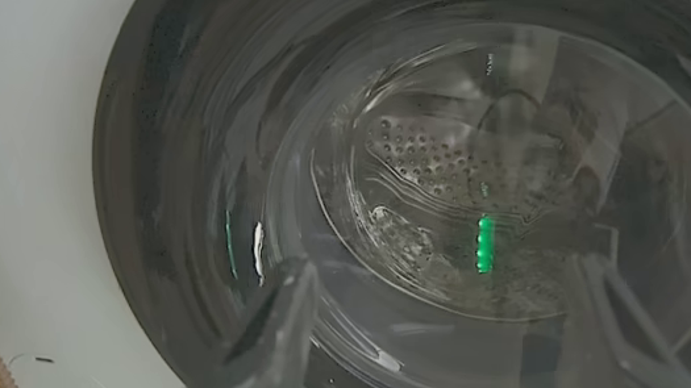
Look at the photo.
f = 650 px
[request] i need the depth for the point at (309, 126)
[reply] 416 mm.
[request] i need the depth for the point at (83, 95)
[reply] 452 mm.
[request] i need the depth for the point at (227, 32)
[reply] 370 mm.
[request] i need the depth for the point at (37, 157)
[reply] 488 mm.
